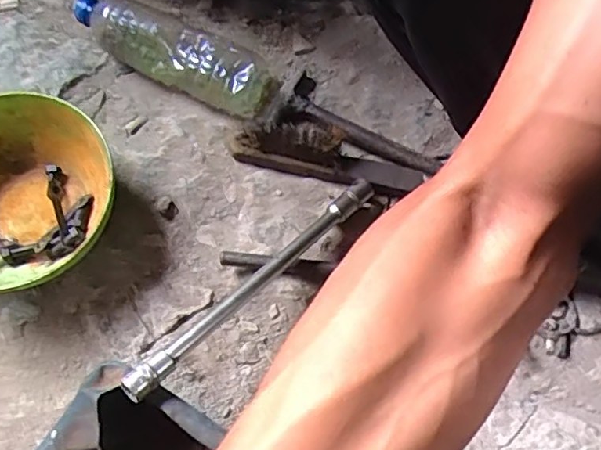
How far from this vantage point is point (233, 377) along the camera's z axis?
0.532 metres

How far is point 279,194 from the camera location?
0.584 m

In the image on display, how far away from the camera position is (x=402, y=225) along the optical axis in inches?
8.98

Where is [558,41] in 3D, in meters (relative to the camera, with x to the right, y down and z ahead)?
(0.089, -0.063, 0.199)

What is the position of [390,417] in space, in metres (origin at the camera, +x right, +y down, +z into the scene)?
(0.032, 0.068, 0.204)

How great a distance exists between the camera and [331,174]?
0.594 metres

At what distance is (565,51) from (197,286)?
1.404 feet

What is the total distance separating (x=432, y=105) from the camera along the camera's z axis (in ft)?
2.090

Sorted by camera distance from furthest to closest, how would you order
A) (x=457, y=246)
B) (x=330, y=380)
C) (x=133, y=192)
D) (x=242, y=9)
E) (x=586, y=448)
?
(x=242, y=9)
(x=133, y=192)
(x=586, y=448)
(x=457, y=246)
(x=330, y=380)

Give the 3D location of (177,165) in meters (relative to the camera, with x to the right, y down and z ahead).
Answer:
(-0.130, -0.063, 0.601)

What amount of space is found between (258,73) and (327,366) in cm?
44.4

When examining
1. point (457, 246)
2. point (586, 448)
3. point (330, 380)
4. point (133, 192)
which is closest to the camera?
point (330, 380)

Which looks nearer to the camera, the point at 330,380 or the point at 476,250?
the point at 330,380

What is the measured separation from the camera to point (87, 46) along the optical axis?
633mm

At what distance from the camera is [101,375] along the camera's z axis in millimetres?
457

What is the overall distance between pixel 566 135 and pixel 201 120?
474mm

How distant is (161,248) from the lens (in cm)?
57.0

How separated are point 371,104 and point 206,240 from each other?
0.235 m

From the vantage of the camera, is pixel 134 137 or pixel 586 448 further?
pixel 134 137

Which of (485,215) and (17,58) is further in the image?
(17,58)

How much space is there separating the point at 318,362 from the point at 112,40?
51.1 cm

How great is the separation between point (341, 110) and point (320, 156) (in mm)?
79

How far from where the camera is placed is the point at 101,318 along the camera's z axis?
54.1 cm
